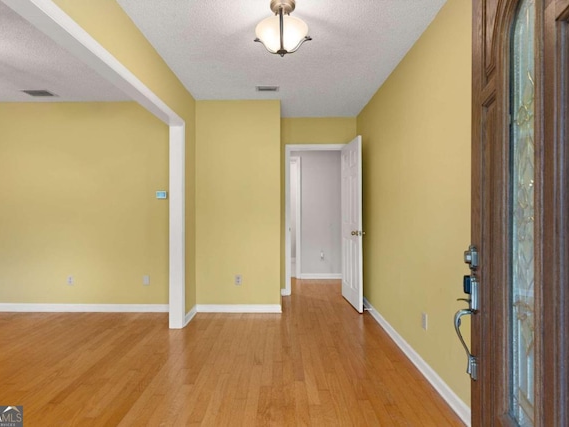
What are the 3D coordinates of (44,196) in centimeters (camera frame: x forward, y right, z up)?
(391, -298, 21)

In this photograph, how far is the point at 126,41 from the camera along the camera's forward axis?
7.19 feet

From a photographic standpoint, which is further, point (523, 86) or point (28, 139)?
point (28, 139)

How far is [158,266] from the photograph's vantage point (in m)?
3.90

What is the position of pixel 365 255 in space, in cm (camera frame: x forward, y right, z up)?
(419, 106, -55)

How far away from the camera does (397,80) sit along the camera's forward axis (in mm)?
2982

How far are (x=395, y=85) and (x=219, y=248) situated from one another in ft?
8.55

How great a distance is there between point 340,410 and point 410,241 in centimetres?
143

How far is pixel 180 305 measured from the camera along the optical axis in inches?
132

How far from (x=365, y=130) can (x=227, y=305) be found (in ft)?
9.20

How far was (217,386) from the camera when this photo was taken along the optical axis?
2234 mm

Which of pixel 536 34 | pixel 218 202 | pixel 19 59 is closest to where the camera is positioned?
pixel 536 34

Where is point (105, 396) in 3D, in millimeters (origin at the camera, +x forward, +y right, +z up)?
(2104, -1193, -1219)

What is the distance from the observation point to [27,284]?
3.91 m

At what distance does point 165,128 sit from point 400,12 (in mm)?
2863

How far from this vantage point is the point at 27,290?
3.91 meters

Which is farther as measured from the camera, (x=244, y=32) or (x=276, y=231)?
(x=276, y=231)

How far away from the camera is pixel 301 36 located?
210cm

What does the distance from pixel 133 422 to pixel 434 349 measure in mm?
2006

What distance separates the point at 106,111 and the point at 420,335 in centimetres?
419

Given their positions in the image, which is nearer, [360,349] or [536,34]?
[536,34]

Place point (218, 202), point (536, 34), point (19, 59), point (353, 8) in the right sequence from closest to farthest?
point (536, 34), point (353, 8), point (19, 59), point (218, 202)

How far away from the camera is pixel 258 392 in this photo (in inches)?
85.1
